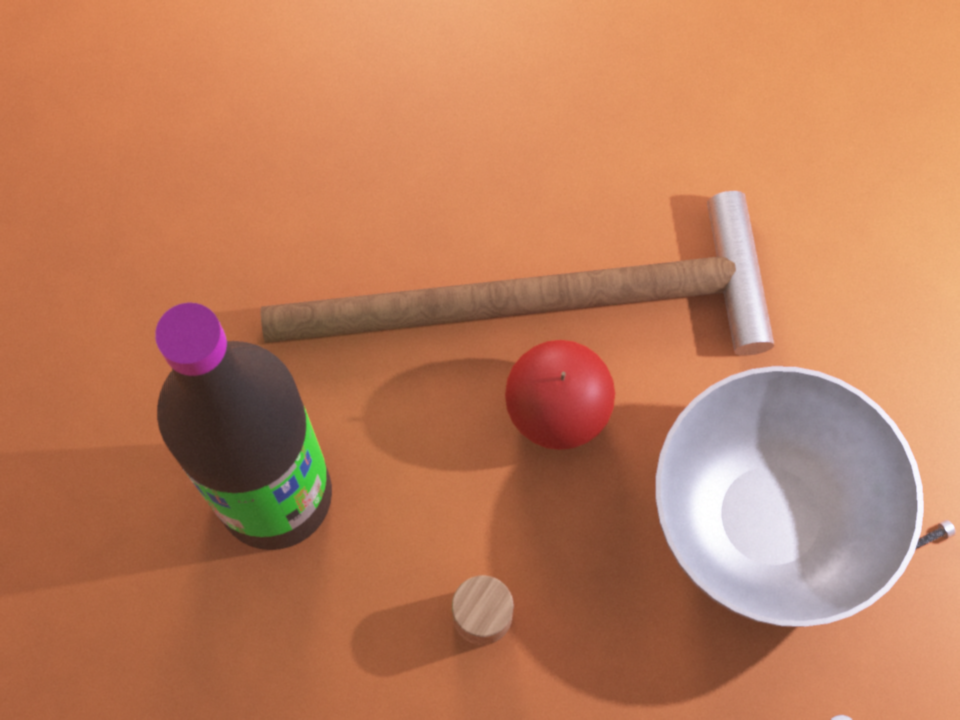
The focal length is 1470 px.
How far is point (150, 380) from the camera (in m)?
0.986
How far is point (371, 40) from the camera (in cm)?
107.2
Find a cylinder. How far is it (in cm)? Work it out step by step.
Pixel: (482, 610)
Edges: (482, 575), (482, 644)
Size in pixels = 644 − 575 = 69 px
Physical size ≈ 4.2 cm
Distance from the camera = focal length × physical size ÷ size in pixels = 1470 × 4.2 ÷ 69 = 89.5 cm
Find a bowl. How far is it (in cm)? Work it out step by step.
Pixel: (788, 496)
Edges: (656, 496), (921, 496)
Size in pixels = 921 − 656 = 265 px
Physical size ≈ 16.0 cm
Distance from the camera = focal length × physical size ÷ size in pixels = 1470 × 16.0 ÷ 265 = 88.8 cm
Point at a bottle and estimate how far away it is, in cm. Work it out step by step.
Pixel: (240, 431)
Edges: (180, 465), (294, 383)
Size in pixels = √((294 − 180)² + (465 − 383)²) = 140 px
Physical size ≈ 7.4 cm
Distance from the camera = focal length × physical size ÷ size in pixels = 1470 × 7.4 ÷ 140 = 77.7 cm
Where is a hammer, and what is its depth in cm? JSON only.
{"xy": [559, 292], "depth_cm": 98.1}
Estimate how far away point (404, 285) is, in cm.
100.9
